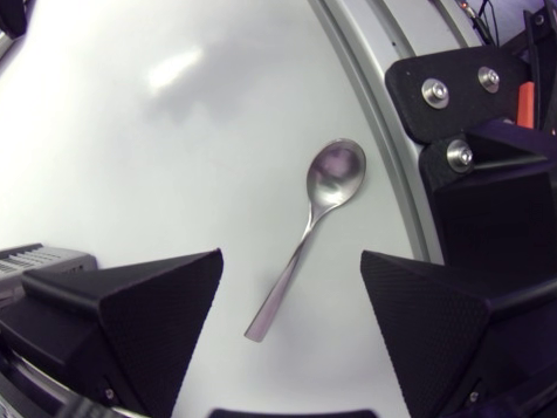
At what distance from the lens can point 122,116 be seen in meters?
0.149

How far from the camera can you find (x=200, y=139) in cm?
14.7

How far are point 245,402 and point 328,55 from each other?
24.7 cm

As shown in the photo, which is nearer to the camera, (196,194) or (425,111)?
(425,111)

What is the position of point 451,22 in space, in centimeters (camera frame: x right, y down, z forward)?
(9.5, -10.2, 9.6)

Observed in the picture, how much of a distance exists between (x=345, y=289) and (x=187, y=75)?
16.4 centimetres

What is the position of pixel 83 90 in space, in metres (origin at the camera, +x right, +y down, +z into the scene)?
(-0.153, -0.087, 0.149)

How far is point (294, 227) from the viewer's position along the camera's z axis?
0.149 meters

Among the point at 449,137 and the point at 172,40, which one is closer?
the point at 449,137

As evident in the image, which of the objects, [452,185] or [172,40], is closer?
[452,185]

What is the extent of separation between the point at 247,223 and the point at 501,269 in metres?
0.129

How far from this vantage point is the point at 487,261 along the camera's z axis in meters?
0.079

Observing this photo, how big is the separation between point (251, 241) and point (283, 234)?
19mm

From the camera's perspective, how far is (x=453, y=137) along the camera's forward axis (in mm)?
96

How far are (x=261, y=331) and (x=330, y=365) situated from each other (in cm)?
5.4

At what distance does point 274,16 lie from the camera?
139 millimetres

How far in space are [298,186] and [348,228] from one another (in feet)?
0.121

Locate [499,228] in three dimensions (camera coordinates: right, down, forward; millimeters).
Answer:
(79, 9, 71)

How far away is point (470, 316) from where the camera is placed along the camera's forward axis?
4.1 centimetres

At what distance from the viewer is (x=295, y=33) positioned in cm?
14.0

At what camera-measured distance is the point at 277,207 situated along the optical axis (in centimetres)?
14.8
